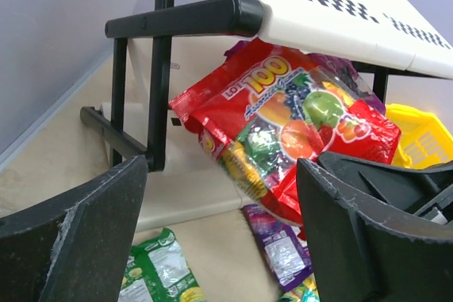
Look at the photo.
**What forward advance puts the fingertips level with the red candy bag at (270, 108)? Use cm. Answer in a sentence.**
The forward distance from the fingertips along the gripper's pointing direction to the red candy bag at (270, 108) is 10.0 centimeters.

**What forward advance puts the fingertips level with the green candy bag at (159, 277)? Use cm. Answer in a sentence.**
The forward distance from the fingertips along the gripper's pointing direction to the green candy bag at (159, 277) is 4.4 centimeters.

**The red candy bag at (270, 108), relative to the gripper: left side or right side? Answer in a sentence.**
To reach the red candy bag at (270, 108), the hand has to go right.

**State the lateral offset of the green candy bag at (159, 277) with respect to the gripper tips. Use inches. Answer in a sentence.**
For the fingers to line up with the green candy bag at (159, 277), the hand should shift 4.2 inches left.

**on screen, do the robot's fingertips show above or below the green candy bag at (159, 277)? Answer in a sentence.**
In the picture, the robot's fingertips are above the green candy bag at (159, 277).

